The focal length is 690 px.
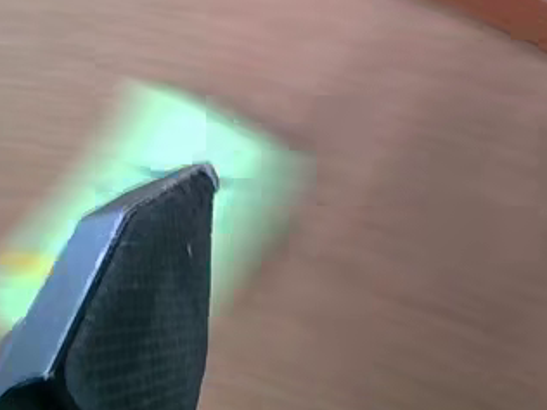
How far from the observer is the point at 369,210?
175 millimetres

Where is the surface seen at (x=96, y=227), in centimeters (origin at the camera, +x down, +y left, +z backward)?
(0.2, 2.0, -8.1)

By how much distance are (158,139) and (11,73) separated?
0.056 m

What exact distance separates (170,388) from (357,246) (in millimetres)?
93

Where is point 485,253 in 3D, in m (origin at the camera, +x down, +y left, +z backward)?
(0.012, -0.052, -0.163)

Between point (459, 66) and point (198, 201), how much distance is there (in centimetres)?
11.1

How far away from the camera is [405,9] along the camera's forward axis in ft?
0.649

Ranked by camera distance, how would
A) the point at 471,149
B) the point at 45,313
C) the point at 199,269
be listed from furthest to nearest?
the point at 471,149, the point at 199,269, the point at 45,313

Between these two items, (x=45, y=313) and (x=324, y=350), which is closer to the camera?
(x=45, y=313)

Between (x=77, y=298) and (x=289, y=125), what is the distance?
12.4cm

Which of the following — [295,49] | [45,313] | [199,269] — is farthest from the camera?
[295,49]

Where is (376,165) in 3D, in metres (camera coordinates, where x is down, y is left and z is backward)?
(-0.011, -0.027, -0.179)

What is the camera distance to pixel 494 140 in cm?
17.5

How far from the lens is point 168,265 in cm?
8.9

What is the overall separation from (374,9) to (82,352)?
0.516ft

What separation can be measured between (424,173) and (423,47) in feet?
0.134

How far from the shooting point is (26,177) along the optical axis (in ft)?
0.651

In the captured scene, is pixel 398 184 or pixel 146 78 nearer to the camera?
pixel 398 184

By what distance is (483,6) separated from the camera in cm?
19.2

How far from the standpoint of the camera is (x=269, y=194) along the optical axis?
0.182 metres

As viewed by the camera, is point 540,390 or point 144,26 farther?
point 144,26

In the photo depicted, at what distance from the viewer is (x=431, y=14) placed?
0.641 ft

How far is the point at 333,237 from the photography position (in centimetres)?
17.3
